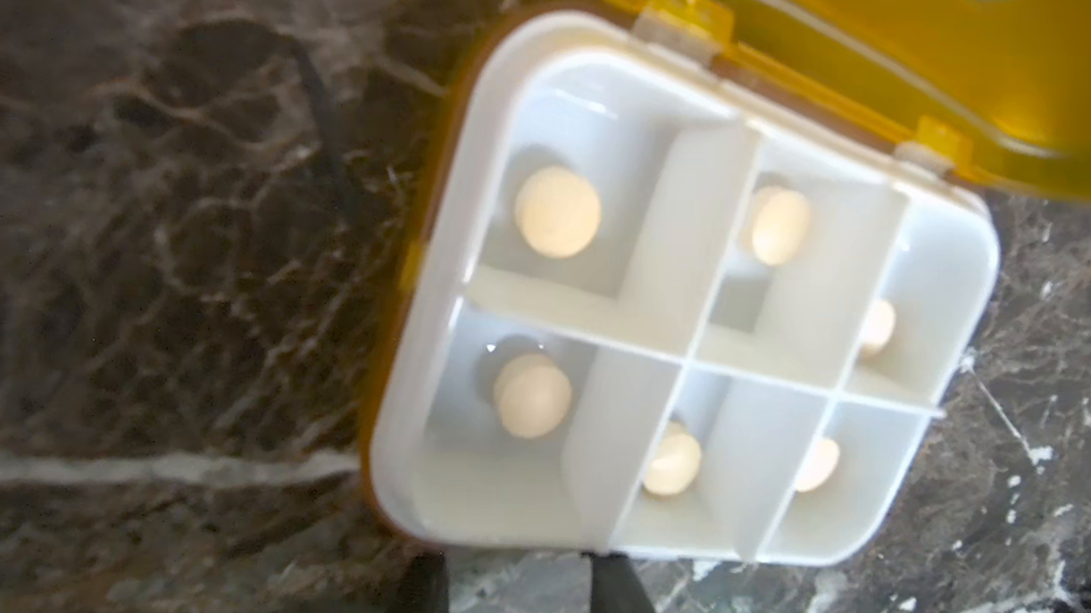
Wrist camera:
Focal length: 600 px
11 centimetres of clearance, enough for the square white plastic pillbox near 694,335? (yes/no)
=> Yes
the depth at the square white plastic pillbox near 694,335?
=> 8.2 centimetres
